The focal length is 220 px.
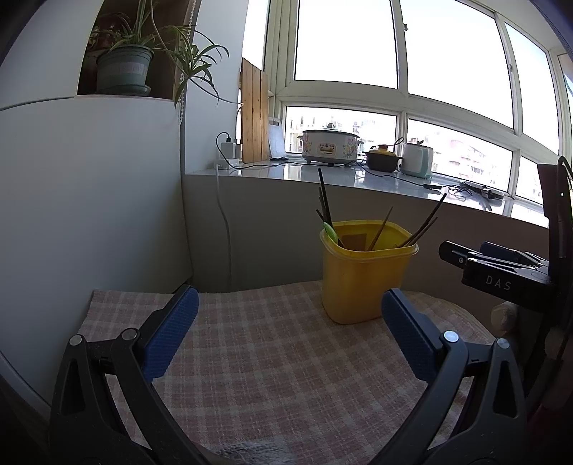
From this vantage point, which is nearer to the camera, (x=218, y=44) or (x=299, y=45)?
(x=218, y=44)

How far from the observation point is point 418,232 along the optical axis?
283mm

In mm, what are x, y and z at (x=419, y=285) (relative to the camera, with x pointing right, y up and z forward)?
(326, -146, 458)

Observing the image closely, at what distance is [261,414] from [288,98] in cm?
127.2

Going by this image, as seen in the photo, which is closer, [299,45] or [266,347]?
[266,347]

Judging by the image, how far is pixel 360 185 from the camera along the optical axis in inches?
18.73

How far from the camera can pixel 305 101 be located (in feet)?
3.466

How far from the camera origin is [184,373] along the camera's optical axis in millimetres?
214

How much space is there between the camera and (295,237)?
0.506 meters

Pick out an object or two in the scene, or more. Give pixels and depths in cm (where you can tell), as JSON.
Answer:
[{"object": "potted plant", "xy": [124, 68]}, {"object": "checked cloth", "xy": [272, 358], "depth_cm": 26.0}, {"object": "yellow container", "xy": [365, 275], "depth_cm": 27.6}, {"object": "green spoon", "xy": [331, 231], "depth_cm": 31.9}]

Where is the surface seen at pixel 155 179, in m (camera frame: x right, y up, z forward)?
(-0.312, 0.112, 0.451)

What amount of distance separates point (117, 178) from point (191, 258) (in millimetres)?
353

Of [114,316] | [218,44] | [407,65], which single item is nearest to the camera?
[114,316]

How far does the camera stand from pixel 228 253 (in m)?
0.568

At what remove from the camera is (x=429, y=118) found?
35.62 inches

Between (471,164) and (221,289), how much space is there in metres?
1.442

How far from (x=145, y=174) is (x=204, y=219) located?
0.203 metres

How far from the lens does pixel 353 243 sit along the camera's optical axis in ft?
1.240
